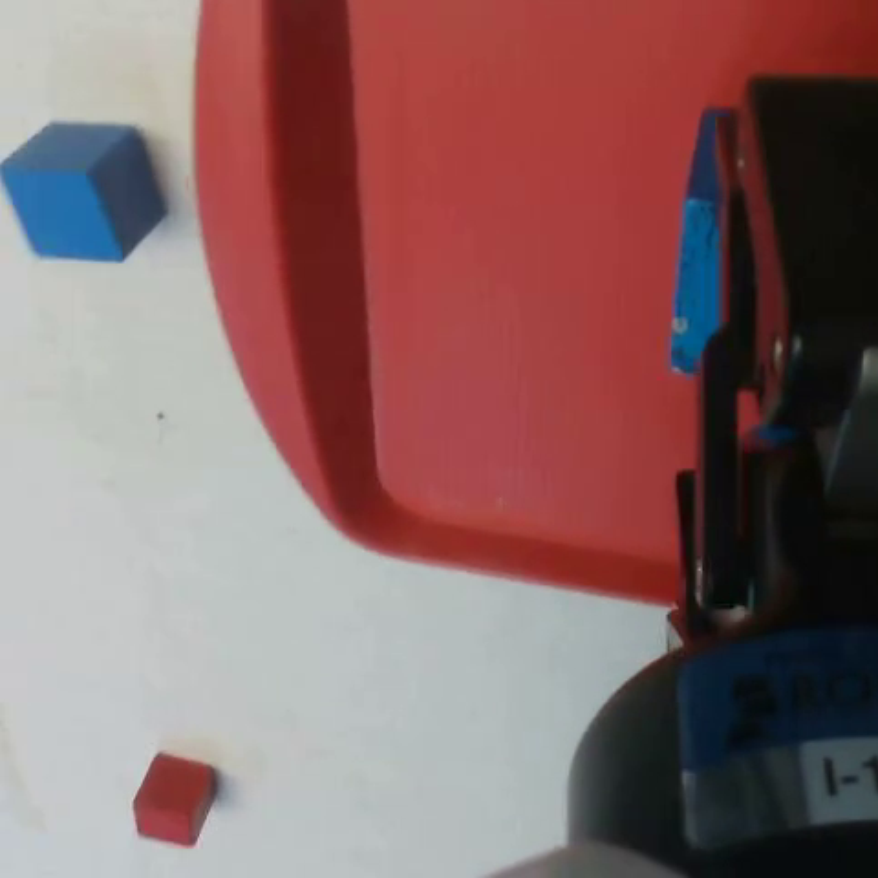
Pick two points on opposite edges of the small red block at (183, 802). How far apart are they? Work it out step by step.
Actual size ≈ 3.2 cm
Opposite edges: (140, 791), (207, 808)
Apparent size = sqrt((207 - 140)^2 + (808 - 791)^2) = 69 px
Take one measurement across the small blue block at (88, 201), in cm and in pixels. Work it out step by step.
Actual size ≈ 4.3 cm
Opposite edges: (58, 122), (111, 261)
Apparent size = sqrt((111 - 58)^2 + (261 - 122)^2) = 149 px
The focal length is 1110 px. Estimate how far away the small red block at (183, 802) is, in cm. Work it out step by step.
Distance = focal length * actual size / apparent size = 1110 * 3.2 / 69 = 51.5 cm
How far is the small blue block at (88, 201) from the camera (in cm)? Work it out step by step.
Distance = focal length * actual size / apparent size = 1110 * 4.3 / 149 = 32.0 cm
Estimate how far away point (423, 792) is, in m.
0.530
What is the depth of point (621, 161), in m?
0.304
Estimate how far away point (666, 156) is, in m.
0.301
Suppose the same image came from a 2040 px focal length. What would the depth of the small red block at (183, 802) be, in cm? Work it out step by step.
Distance = focal length * actual size / apparent size = 2040 * 3.2 / 69 = 94.6 cm
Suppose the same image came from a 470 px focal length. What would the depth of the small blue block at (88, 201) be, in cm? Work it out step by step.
Distance = focal length * actual size / apparent size = 470 * 4.3 / 149 = 13.6 cm
